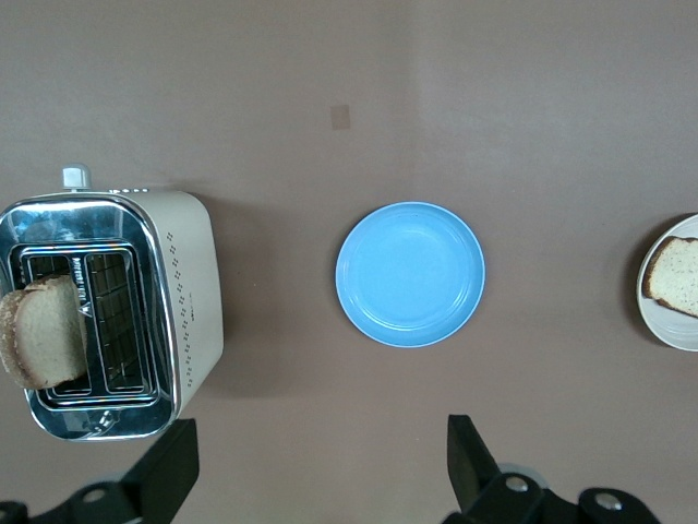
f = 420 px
The plate near [410, 262] is fixed in place; which horizontal direction should the bread slice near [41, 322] be shifted to reach it?
[A] right
[B] left
Answer: [A]
To end up at the toaster, should the plate near [410, 262] be nudged left or right?
[A] right
[B] left
Answer: [B]
Does 10 centimetres of forward motion overshoot the toaster, in terms of where the gripper's fingertips end up?
[A] No
[B] Yes
Answer: [A]
Toward the plate near [410, 262]: does the toaster go closer to the camera or farther from the camera?
[A] farther
[B] closer
Answer: [A]
If the bread slice is the reference, is the plate near [410, 262] farther from the camera or closer?
[A] closer
[B] farther
Answer: [B]
In the camera frame, which vertical direction should the end effector take to reach the plate near [410, 262]: down or up?
[A] up
[B] down
Answer: [A]
Gripper should close in on the toaster. Down or up in the image?
[A] up
[B] down
Answer: [A]
